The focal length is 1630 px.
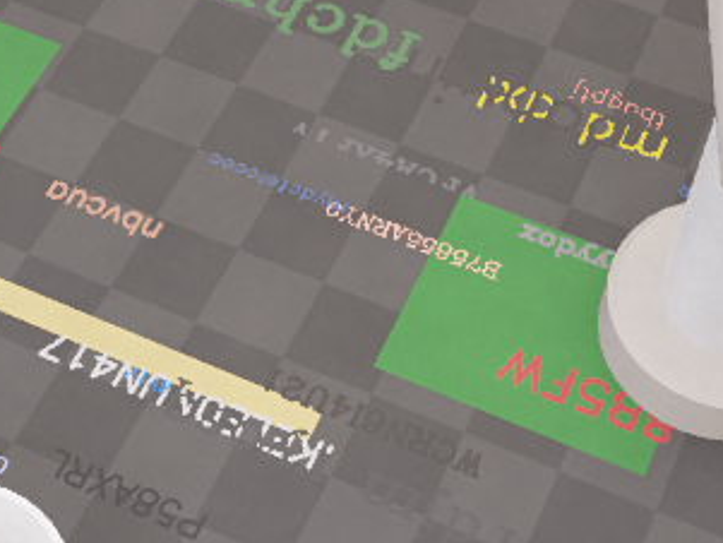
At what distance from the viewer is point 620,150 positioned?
78.1 centimetres

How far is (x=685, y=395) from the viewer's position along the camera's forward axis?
2.213 ft

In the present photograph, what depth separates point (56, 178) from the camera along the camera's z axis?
0.765 meters

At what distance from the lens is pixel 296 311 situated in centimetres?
72.9

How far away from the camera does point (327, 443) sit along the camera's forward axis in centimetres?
69.4

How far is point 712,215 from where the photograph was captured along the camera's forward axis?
621 mm
